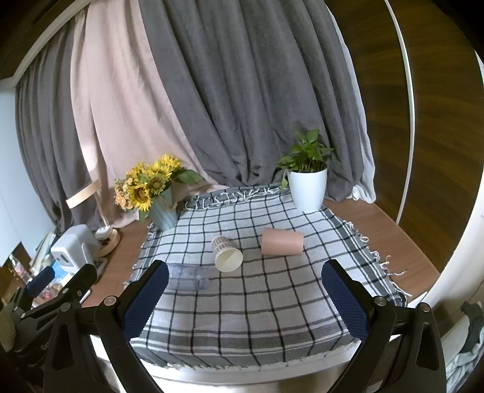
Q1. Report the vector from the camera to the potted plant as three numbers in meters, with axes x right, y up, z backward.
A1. 0.207, 0.064, -0.579

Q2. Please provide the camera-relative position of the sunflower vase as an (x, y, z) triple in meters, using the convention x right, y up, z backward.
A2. -0.305, -0.017, -0.653

